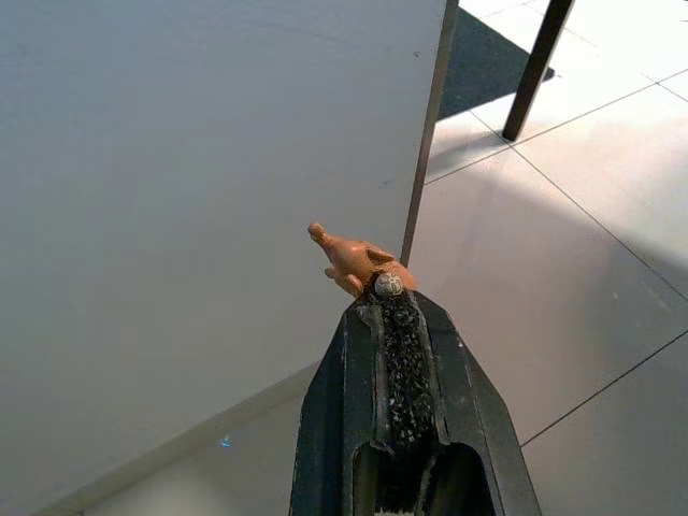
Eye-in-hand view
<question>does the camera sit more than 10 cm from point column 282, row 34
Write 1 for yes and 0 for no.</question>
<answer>1</answer>
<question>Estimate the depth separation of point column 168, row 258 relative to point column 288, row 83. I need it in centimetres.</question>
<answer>6.3 cm</answer>
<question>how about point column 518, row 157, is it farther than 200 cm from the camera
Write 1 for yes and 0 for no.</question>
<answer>0</answer>
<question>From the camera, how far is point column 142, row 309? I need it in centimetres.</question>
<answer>40.5 cm</answer>
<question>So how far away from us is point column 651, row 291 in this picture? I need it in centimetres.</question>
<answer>85.7 cm</answer>
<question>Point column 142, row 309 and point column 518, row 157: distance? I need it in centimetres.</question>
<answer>95.0 cm</answer>
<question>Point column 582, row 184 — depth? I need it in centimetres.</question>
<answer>101.1 cm</answer>
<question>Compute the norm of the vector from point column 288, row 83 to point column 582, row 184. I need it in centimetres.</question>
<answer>91.9 cm</answer>
